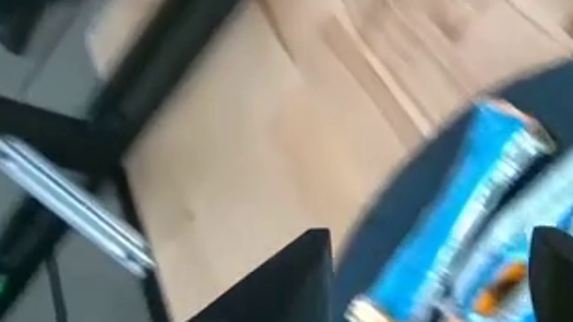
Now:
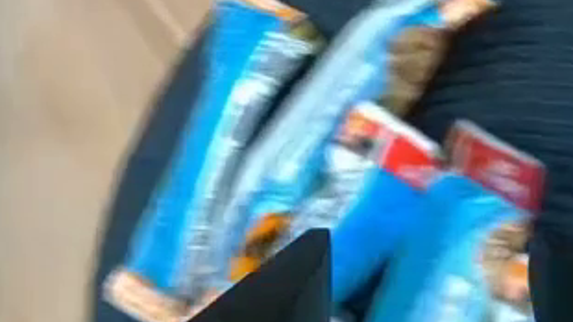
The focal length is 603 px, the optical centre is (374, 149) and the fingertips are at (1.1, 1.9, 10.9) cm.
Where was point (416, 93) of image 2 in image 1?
out of view
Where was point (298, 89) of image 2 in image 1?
[542, 175]
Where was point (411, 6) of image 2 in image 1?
out of view
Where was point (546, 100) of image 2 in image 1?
out of view
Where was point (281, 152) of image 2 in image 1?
[532, 217]
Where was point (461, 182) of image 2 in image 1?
out of view
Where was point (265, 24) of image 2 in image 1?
[516, 125]
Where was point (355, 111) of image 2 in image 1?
out of view
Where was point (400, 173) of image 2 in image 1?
out of view
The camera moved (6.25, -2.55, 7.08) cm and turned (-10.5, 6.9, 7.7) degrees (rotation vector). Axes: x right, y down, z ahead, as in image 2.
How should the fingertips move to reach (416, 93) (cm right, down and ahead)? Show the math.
Same point in image 1: out of view, so can't triangulate
Depth ~ 17.6 cm
Right of the camera = (x - centre x) * depth / focal length = (416 - 374) * 17.6 / 603 = 1.2 cm
Down from the camera = (y - centre y) * depth / focal length = (93 - 149) * 17.6 / 603 = -1.6 cm
From the fingertips = (right, down, depth) - fingertips = (1.2, -1.6, 17.6) - (1.1, 1.9, 10.9) = (0.1, -3.5, 6.7) cm
Between the fingers? no
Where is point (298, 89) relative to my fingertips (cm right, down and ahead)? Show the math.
Same point in image 1: (542, 175)
Lens distortion: small
Without the rotation = (542, 175) rotated by (10.5, -6.9, -7.7) degrees = (462, 47)
Shift in x = 462 - 298 = 164 px
Pixels from centre = 462 - 374 = 88 px
Depth = (focal length * move right - pixels from centre * move ahead) / shift = (603 * 6.25 - 88 * 7.08) / 164 = (3768.75 - 623.04) / 164 = 3145.71 / 164 = 19.2 cm
Right of the camera = (x - centre x) * depth / focal length = (298 - 374) * 19.2 / 603 = -2.4 cm
Down from the camera = (y - centre y) * depth / focal length = (89 - 149) * 19.2 / 603 = -1.9 cm
From the fingertips = (right, down, depth) - fingertips = (-2.4, -1.9, 19.2) - (1.1, 1.9, 10.9) = (-3.5, -3.8, 8.3) cm
Between the fingers? no
